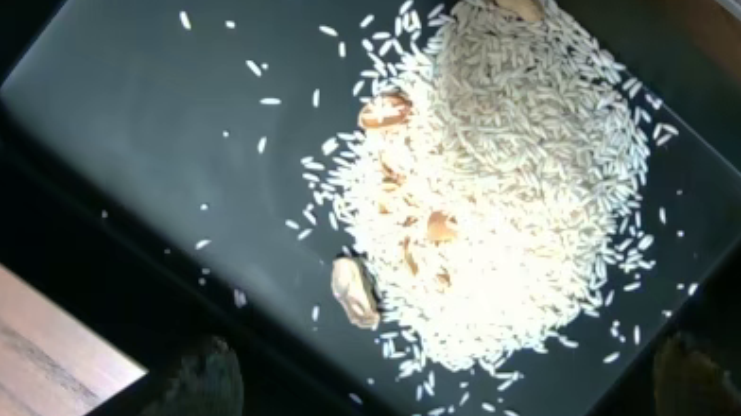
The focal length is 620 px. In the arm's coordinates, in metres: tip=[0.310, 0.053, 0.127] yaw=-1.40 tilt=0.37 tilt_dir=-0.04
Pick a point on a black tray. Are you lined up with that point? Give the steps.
Black tray: pixel (101, 140)
Where the gripper would land: (412, 209)
Gap right in the image ≈ -0.111 m
Gap up in the image ≈ 0.024 m
Image right, in the arm's axes = (cos(yaw), sin(yaw)) = (cos(-1.40), sin(-1.40)) = (0.170, -0.985)
Image up, in the arm's axes = (-sin(yaw), cos(yaw)) = (0.985, 0.170)
Move = gap right · image right + gap up · image up = -0.111 · (0.170, -0.985) + 0.024 · (0.985, 0.170) = (0.005, 0.113) m
New position = tip + move = (0.310, 0.053) + (0.005, 0.113) = (0.315, 0.166) m
Length of the move = √(0.005² + 0.113²) = 0.113 m
Lined up (within 0.02 m)? 0.113 ≥ 0.02, so no
